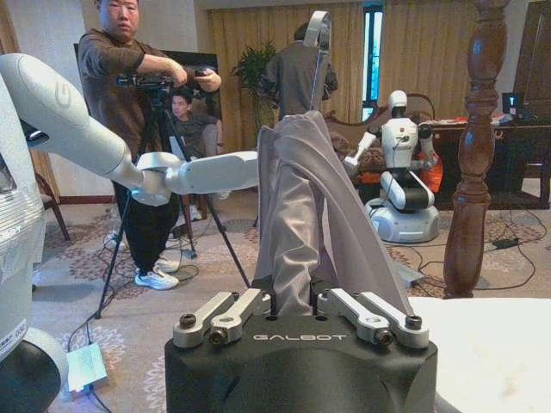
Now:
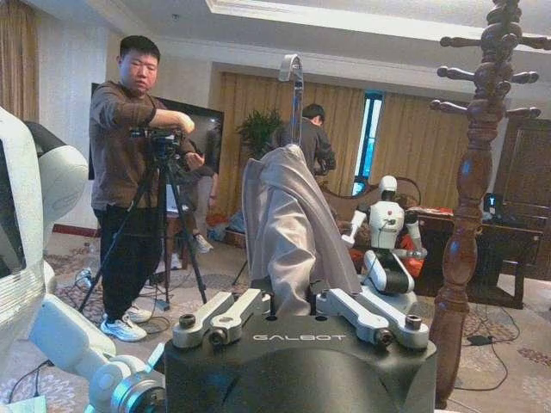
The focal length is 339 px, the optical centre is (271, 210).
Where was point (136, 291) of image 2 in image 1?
[161, 244]
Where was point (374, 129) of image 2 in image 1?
[378, 45]
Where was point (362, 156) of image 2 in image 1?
[368, 77]
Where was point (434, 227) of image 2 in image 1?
[450, 139]
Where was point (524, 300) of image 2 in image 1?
[550, 200]
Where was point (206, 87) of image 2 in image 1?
[192, 29]
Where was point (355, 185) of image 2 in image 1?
[365, 111]
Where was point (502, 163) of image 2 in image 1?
[522, 59]
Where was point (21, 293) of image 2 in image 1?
[18, 213]
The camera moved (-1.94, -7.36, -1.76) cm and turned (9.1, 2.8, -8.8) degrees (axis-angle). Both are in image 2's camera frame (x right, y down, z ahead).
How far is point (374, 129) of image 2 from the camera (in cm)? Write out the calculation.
In image 1: (378, 45)
Lens distortion: small
With the camera's turn undone = (378, 45) rotated by (-9.1, -2.8, 8.8) degrees = (373, 124)
Disparity in y = 124 - 129 = -5 px, too small to triangulate
Depth: about 481.6 cm
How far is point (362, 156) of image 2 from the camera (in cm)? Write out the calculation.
In image 1: (368, 77)
Lens distortion: small
With the camera's turn undone = (368, 77) rotated by (-9.1, -2.8, 8.8) degrees = (361, 151)
Disparity in y = 151 - 156 = -5 px, too small to triangulate
Depth: about 487.6 cm
